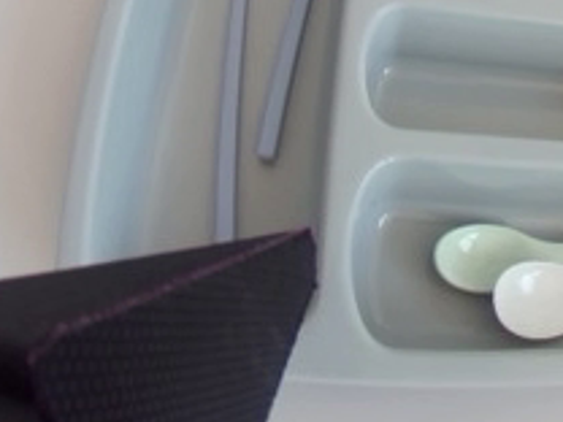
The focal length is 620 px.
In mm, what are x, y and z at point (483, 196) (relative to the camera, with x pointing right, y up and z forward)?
(65, 4, 192)

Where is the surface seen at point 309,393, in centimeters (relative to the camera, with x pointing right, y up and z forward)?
(0.7, -6.2, 20.5)

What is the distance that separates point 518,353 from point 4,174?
201mm

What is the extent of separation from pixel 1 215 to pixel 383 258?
15.0cm

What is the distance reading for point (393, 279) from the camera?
20.5cm

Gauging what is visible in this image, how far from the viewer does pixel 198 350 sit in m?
0.082

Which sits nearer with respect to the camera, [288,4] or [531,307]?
[531,307]

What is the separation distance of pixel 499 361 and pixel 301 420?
7.2 centimetres

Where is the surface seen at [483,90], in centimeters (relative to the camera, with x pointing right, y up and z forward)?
(7.3, 4.4, 21.2)

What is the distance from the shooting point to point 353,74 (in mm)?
184

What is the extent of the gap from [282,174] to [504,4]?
9.8 centimetres

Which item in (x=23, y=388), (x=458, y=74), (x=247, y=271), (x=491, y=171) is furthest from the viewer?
(x=458, y=74)

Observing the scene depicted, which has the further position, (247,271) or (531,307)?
(531,307)

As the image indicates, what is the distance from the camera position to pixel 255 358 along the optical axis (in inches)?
3.86

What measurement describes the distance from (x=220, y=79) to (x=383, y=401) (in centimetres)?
13.1

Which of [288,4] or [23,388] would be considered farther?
[288,4]

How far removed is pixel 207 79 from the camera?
0.768 ft

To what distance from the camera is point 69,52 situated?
0.247 m

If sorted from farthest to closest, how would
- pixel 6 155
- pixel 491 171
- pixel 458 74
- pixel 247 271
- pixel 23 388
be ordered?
1. pixel 6 155
2. pixel 458 74
3. pixel 491 171
4. pixel 247 271
5. pixel 23 388

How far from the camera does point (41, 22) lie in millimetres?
252

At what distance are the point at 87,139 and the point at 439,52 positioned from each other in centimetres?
12.4

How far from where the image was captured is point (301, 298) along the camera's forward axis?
11.3 centimetres

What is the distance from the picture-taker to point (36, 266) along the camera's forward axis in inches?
8.84
